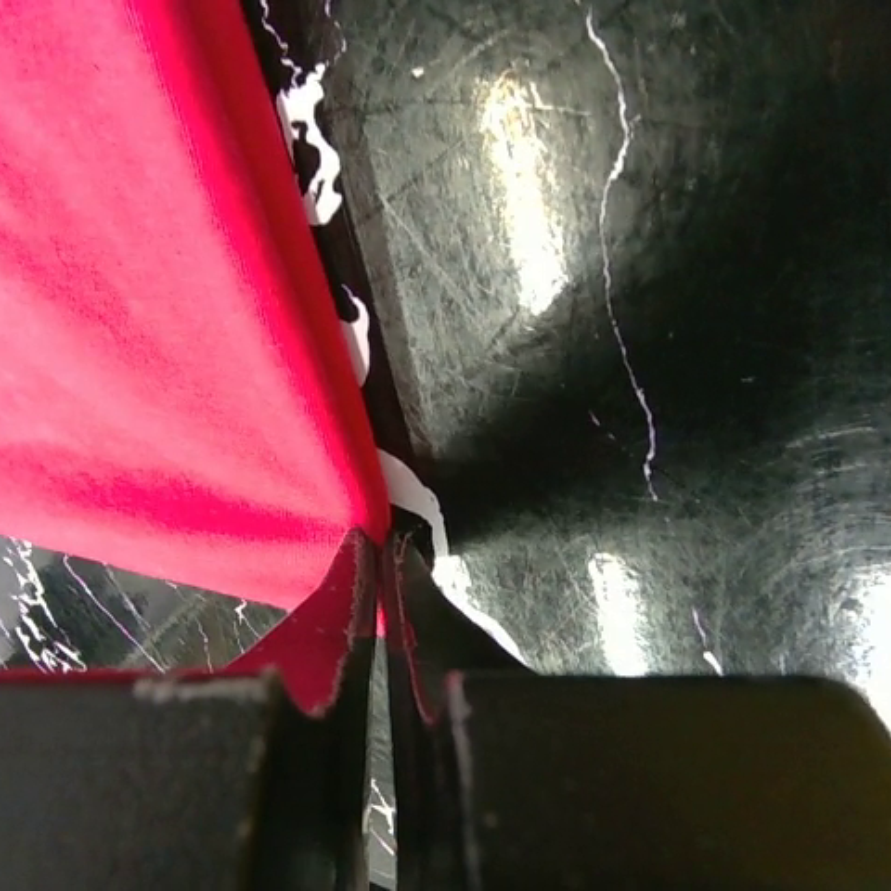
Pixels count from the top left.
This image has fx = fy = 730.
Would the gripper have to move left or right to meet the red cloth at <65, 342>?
left
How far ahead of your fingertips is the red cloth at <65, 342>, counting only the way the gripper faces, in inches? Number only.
1.4
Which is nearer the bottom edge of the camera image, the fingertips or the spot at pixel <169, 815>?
the spot at pixel <169, 815>
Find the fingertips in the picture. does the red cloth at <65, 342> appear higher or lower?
higher
